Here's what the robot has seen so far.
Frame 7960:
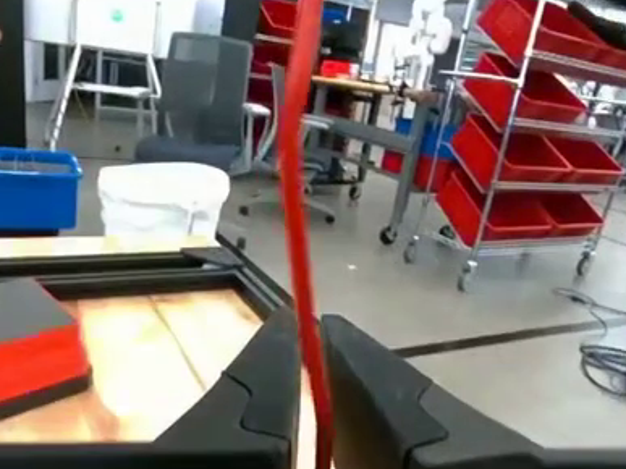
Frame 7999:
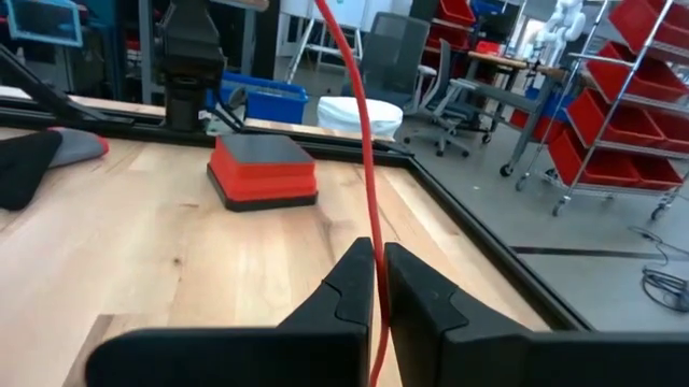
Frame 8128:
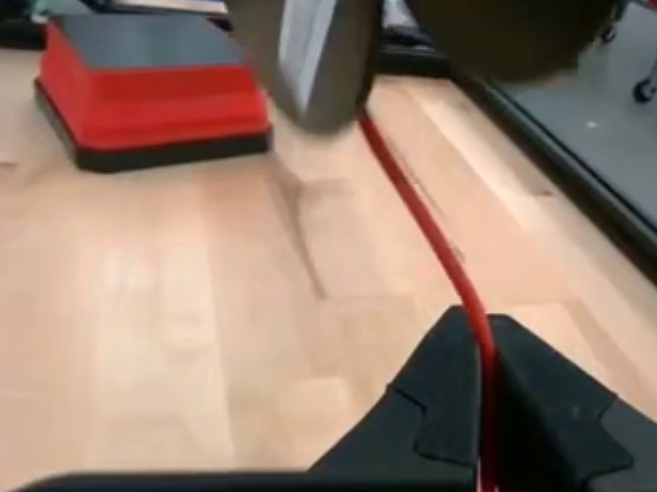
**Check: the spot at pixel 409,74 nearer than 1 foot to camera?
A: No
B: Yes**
A: No

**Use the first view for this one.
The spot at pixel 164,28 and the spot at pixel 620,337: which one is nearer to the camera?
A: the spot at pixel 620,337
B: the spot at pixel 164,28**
A: the spot at pixel 620,337

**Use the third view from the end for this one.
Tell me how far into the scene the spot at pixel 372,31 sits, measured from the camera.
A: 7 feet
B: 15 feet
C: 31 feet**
B: 15 feet

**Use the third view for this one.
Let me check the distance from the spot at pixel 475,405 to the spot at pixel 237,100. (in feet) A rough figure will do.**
1 foot

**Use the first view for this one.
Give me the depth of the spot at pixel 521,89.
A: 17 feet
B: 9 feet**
B: 9 feet

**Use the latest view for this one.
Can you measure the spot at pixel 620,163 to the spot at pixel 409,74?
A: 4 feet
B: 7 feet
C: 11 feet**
B: 7 feet

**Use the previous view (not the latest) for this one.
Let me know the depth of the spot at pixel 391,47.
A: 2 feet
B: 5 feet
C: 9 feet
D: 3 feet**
C: 9 feet

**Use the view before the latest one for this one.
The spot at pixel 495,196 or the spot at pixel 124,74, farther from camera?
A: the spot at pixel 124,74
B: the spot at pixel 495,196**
B: the spot at pixel 495,196

